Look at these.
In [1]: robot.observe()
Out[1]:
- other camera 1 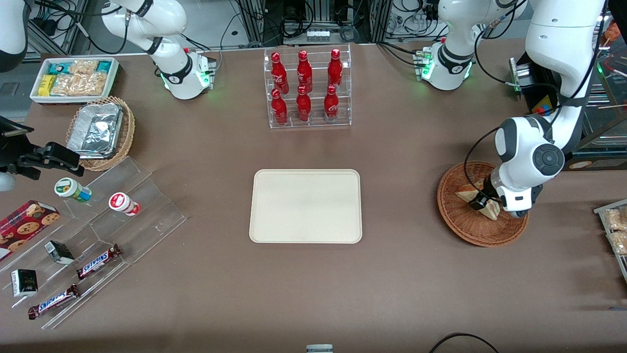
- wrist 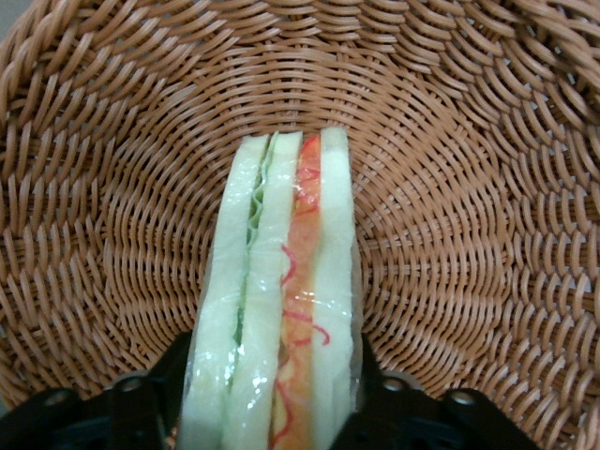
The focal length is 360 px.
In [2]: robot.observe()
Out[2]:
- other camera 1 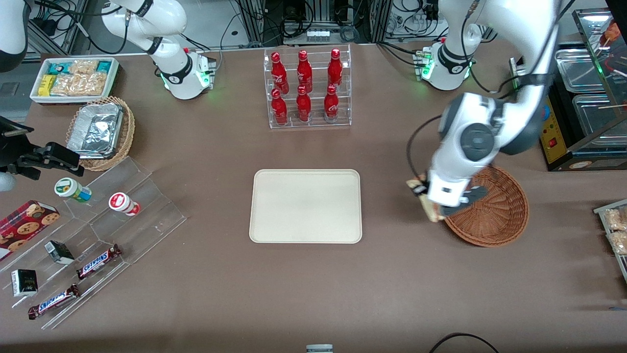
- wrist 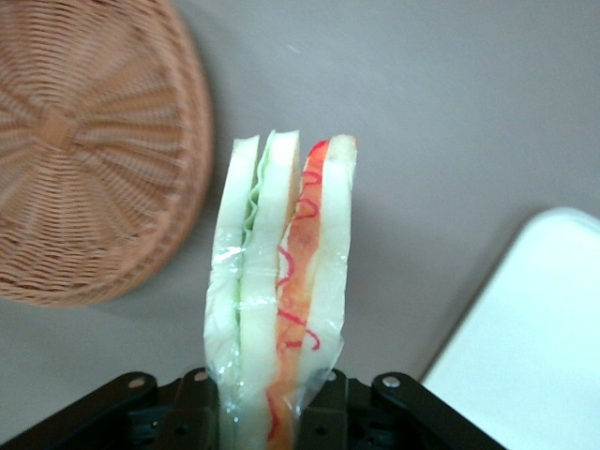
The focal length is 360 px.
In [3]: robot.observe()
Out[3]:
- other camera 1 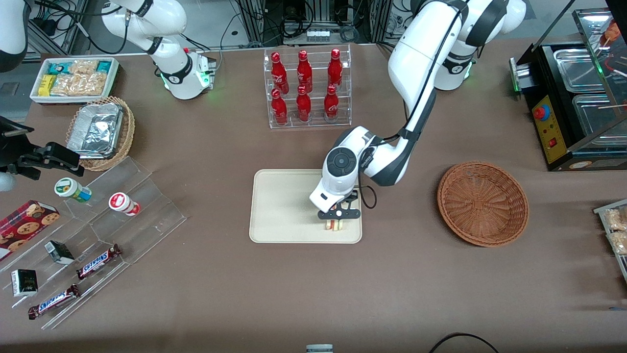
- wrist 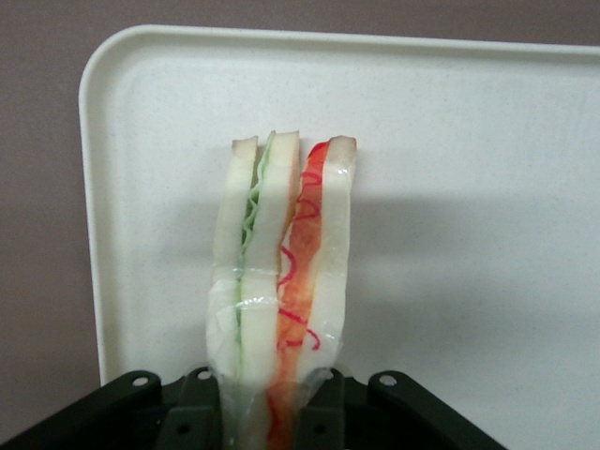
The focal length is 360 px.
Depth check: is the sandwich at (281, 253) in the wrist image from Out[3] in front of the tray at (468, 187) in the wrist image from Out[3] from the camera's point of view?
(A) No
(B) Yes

B

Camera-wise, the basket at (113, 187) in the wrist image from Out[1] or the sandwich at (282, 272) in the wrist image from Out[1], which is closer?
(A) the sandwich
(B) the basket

A

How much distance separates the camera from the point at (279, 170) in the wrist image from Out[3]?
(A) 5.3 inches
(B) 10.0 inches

A

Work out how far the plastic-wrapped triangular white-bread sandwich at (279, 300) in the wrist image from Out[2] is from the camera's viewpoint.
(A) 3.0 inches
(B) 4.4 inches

B

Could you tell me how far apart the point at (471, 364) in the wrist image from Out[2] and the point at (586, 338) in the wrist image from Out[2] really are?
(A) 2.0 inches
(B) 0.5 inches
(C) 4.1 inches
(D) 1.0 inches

C

